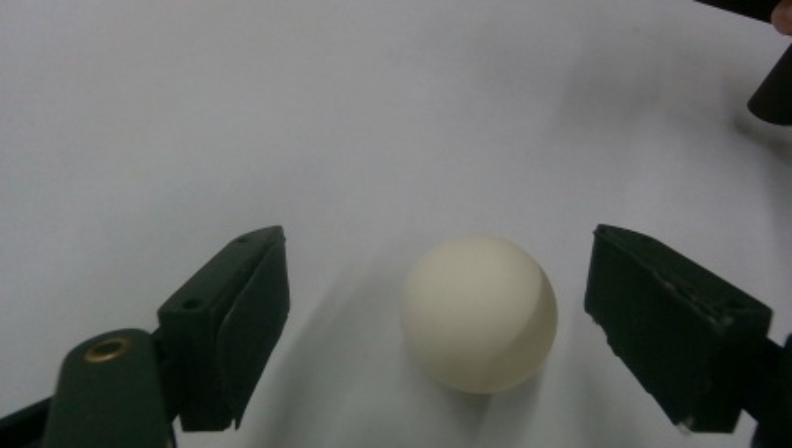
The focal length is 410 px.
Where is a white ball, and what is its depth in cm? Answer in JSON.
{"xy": [480, 310], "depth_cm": 9.8}
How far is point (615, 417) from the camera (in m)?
0.117
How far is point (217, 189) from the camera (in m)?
0.151
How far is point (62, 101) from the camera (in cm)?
17.2
